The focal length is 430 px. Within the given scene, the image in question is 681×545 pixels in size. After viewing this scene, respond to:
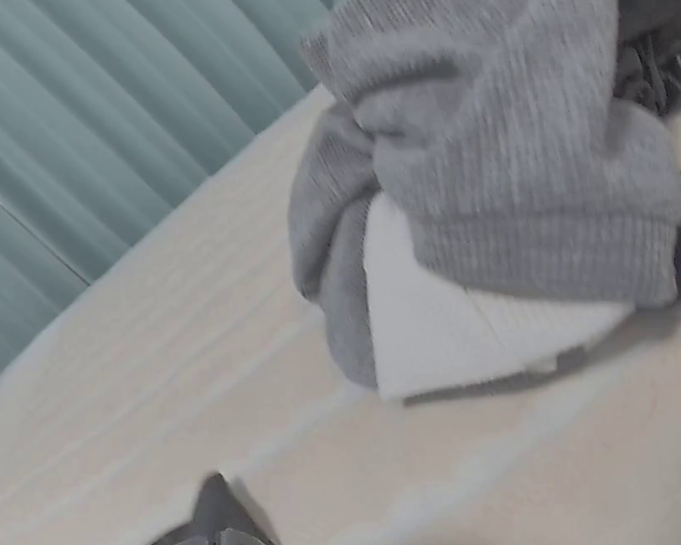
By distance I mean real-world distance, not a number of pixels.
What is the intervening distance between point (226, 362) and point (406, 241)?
0.595 feet

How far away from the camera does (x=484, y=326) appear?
0.485 feet

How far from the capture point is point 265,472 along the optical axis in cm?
19.6

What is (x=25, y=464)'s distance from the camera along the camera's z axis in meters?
0.40

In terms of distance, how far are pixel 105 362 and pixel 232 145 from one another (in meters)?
0.97

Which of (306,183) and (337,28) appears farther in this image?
(306,183)

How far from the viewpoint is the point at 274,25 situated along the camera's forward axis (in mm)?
1208

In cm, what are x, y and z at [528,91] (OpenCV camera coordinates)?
(5.6, -5.2, 12.5)

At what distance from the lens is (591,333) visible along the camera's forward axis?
0.13 meters

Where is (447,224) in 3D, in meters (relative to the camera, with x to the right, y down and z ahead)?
(0.033, -0.014, 0.136)

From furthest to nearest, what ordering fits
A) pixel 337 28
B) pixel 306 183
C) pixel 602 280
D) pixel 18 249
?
pixel 18 249 > pixel 306 183 > pixel 337 28 > pixel 602 280

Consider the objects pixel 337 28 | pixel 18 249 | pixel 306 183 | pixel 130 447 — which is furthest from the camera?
pixel 18 249

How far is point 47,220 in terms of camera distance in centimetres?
124.4

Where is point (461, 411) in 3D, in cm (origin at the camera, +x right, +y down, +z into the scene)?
(4.8, 5.2, 16.6)

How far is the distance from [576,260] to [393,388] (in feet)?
0.28

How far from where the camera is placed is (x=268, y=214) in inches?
19.56

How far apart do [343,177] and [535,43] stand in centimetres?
12.2

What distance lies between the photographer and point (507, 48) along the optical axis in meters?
0.13

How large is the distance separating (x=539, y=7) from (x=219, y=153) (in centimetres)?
129.5

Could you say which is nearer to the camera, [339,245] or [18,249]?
[339,245]

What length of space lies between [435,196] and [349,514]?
0.12 meters

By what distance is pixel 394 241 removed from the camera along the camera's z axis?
0.18 metres

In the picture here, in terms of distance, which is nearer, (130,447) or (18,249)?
(130,447)
